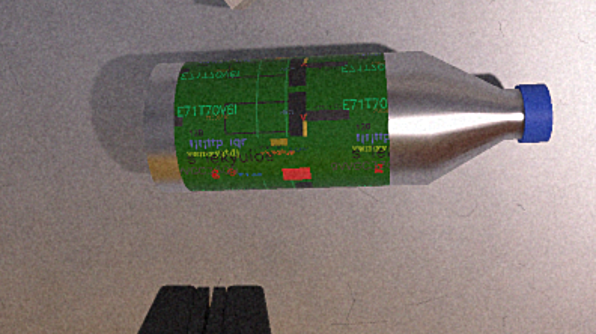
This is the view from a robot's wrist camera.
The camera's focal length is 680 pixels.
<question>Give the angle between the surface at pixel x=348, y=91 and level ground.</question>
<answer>33°</answer>
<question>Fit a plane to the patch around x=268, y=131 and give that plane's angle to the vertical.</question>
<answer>88°</answer>
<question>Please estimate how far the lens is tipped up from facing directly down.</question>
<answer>14°</answer>
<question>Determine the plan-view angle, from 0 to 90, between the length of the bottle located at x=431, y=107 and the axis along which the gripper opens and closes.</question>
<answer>4°</answer>
